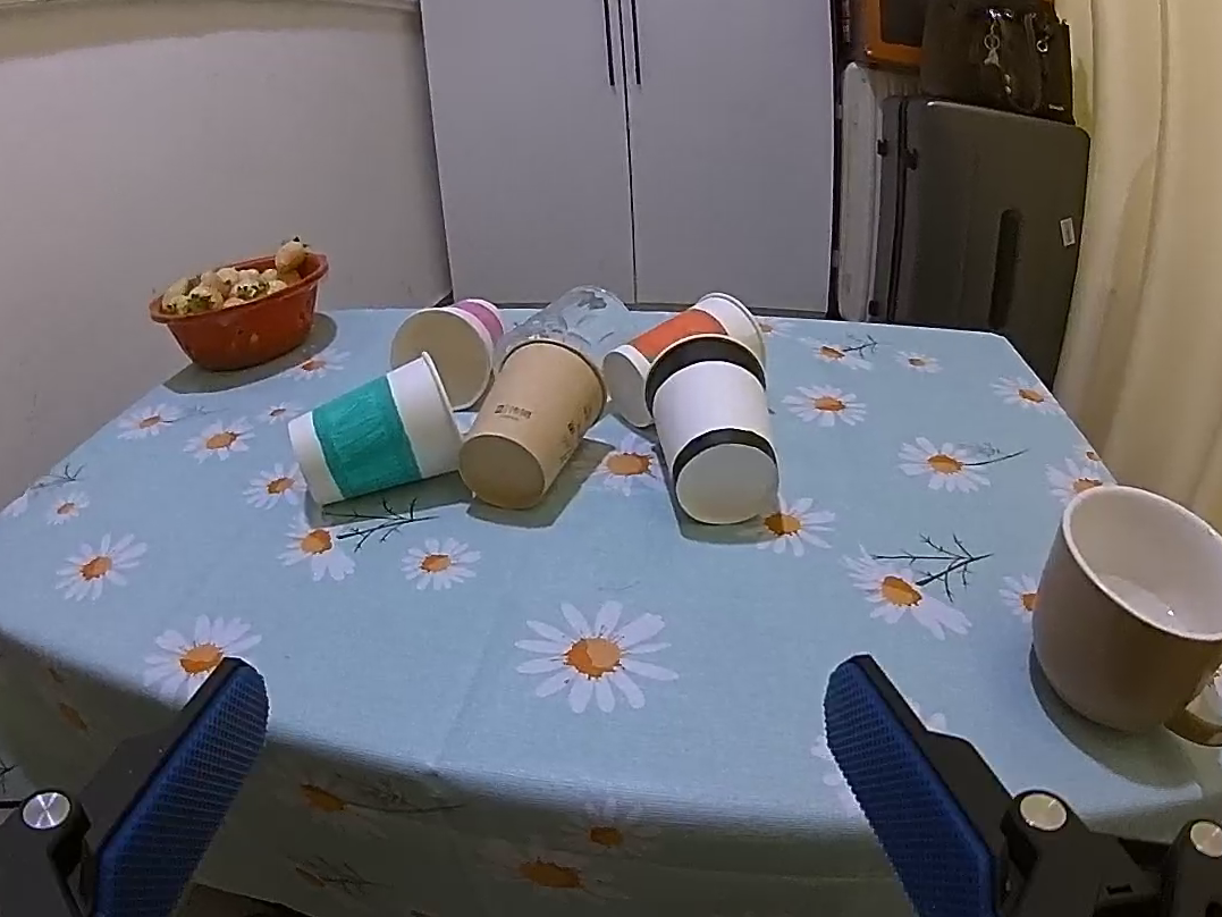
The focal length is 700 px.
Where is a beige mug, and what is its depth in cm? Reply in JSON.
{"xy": [1106, 634], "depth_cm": 18.4}
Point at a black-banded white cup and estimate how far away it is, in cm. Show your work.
Pixel: (704, 389)
Edges: (658, 438), (769, 421)
Span in pixels = √((769 − 658)² + (438 − 421)²) = 112 px
Actual span ≈ 5.8 cm
Distance from the camera = focal length × actual span ÷ span in pixels = 700 × 5.8 ÷ 112 = 36.2 cm
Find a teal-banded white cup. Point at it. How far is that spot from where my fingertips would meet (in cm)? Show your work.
Where the fingertips would meet: pixel (546, 666), depth ≈ 12.9 cm
Teal-banded white cup: pixel (381, 435), depth ≈ 37.3 cm
Ahead = object depth − fingertip depth = 37.3 − 12.9 = 24.4 cm
Right of the fingertips ≈ -8.8 cm
Down from the fingertips ≈ -5.8 cm
Distance = √(ahead² + right² + down²) = √(24.4² + (-8.8)² + (-5.8)²) = 26.6 cm
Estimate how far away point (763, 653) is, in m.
0.277
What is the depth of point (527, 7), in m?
1.420
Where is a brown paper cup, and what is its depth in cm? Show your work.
Pixel: (546, 400)
Edges: (493, 504), (571, 348)
Span in pixels = √((571 − 493)² + (504 − 348)²) = 174 px
Actual span ≈ 10.2 cm
Distance from the camera = focal length × actual span ÷ span in pixels = 700 × 10.2 ÷ 174 = 41.0 cm
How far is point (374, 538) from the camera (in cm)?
36.9
